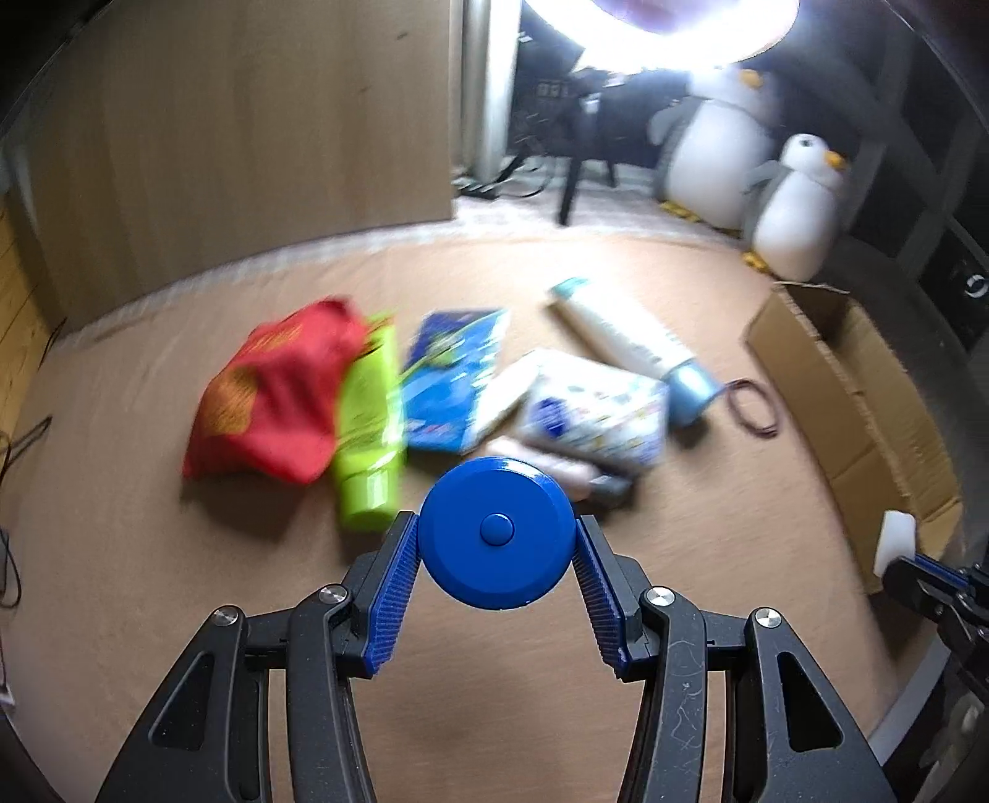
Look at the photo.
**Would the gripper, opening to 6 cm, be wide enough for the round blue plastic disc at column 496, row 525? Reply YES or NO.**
YES

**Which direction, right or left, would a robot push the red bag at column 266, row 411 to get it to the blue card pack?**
right

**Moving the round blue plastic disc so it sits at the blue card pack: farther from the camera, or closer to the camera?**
farther

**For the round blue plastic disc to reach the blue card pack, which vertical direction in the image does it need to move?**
up

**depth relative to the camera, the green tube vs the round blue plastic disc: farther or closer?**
farther

